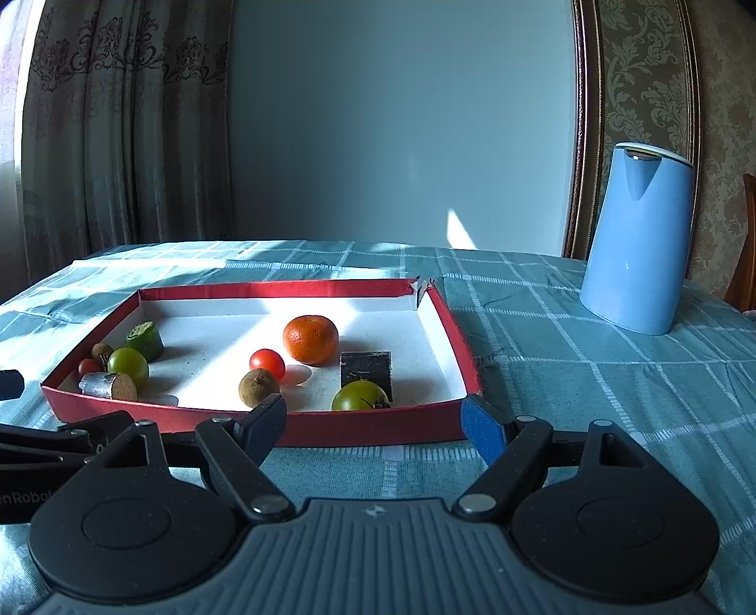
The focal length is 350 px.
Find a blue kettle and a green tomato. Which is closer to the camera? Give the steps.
Blue kettle: pixel (635, 239), depth ≈ 33.7 cm
Green tomato: pixel (360, 396), depth ≈ 20.7 cm
Depths: 20.7 < 33.7
Answer: green tomato
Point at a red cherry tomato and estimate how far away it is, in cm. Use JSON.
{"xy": [268, 363], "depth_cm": 25.1}
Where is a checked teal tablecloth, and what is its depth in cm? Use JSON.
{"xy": [590, 378], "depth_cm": 26.6}
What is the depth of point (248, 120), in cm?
115.7
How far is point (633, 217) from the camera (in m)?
0.332
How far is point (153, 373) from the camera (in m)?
0.256
